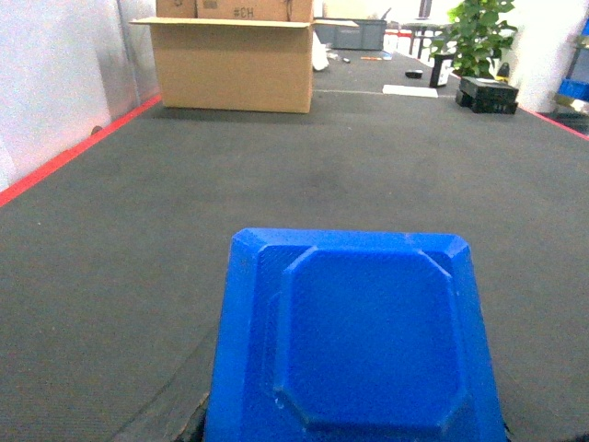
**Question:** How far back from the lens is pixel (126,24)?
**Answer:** It's roughly 108.6 cm from the lens.

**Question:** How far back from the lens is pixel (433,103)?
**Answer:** It's roughly 134.3 cm from the lens.

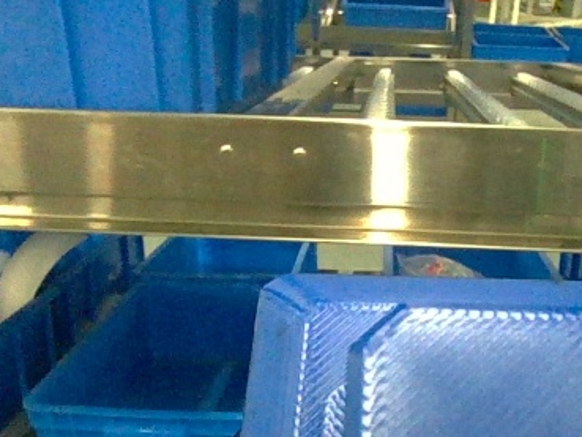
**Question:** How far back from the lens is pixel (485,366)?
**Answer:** It's roughly 6.1 cm from the lens.

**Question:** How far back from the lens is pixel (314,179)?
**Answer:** It's roughly 50.7 cm from the lens.

